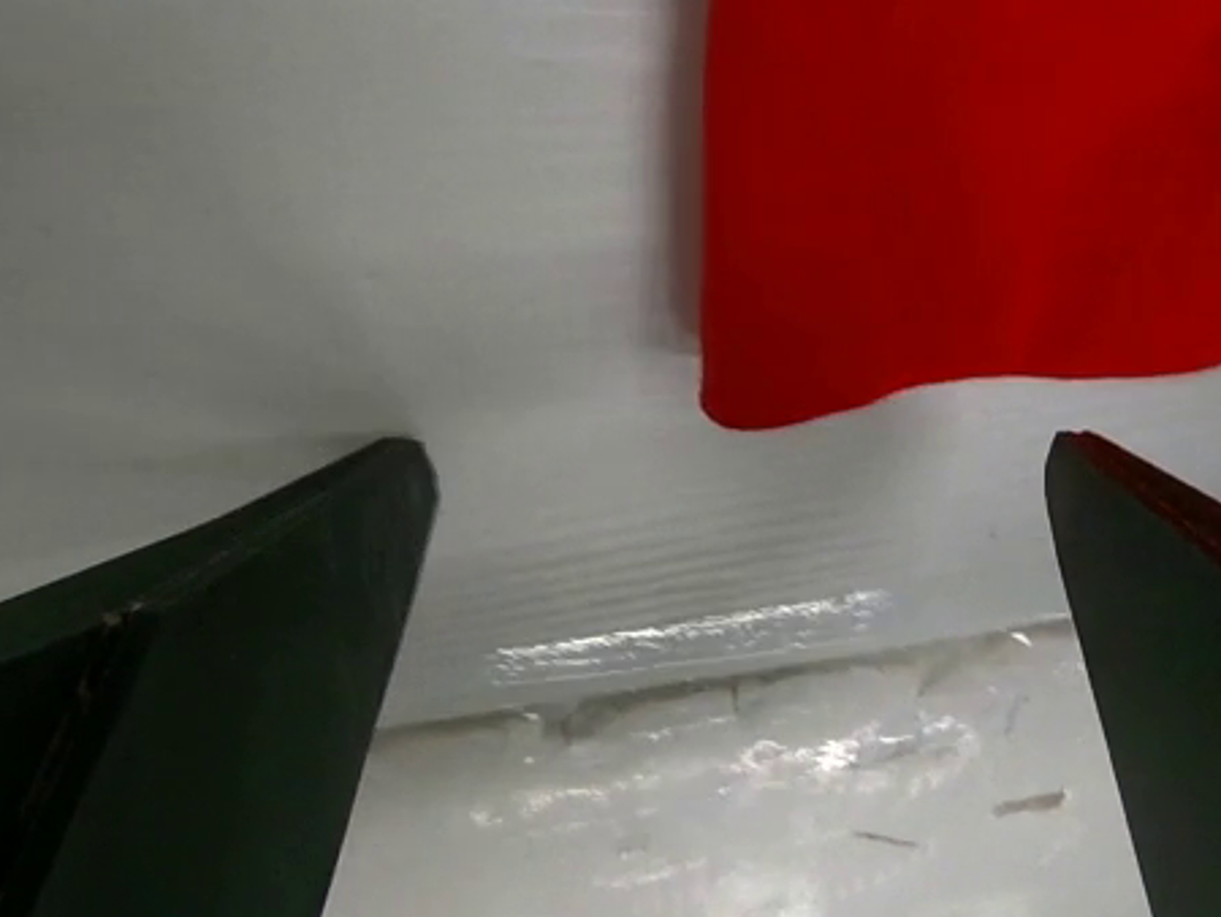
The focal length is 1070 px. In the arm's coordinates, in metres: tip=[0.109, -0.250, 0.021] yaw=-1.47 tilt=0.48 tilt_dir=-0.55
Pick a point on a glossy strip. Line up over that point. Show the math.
Glossy strip: pixel (693, 638)
Spot straight below the gripper: (718, 432)
Offset right in the picture: about -0.003 m
Offset up in the picture: about -0.050 m
Picture right, in the arm's axes = (cos(yaw), sin(yaw)) = (cos(-1.47), sin(-1.47)) = (0.101, -0.995)
Picture up, in the arm's axes = (-sin(yaw), cos(yaw)) = (0.995, 0.101)
Move = offset right * picture right + offset up * picture up = -0.003 * (0.101, -0.995) + (-0.050) * (0.995, 0.101) = (-0.050, -0.002) m
Target = tip + move = (0.109, -0.250) + (-0.050, -0.002) = (0.059, -0.252) m
Distance to move = sqrt((-0.050)^2 + (-0.002)^2) = 0.050 m
Lined up before moving (within 0.02 m)? 0.050 >= 0.02, so no
